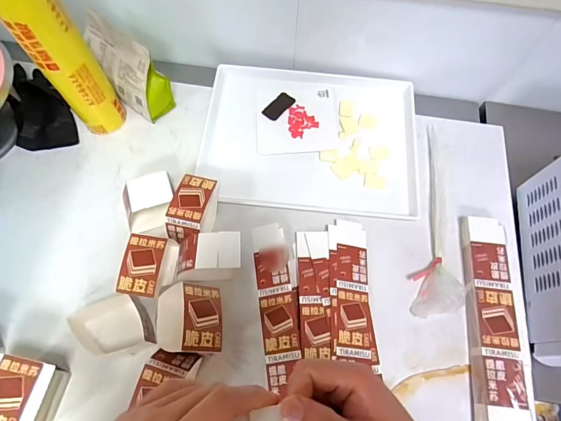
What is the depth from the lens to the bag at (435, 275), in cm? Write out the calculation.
Opposite edges: (428, 126), (442, 313)
Physical span parallel to the image plane ≈ 34.4 cm
Span in the image = √((442 - 428)² + (313 - 126)²) = 188 px
Focal length ≈ 360 px
Depth = focal length × physical span / span in the image = 360 × 34.4 / 188 = 65.9 cm
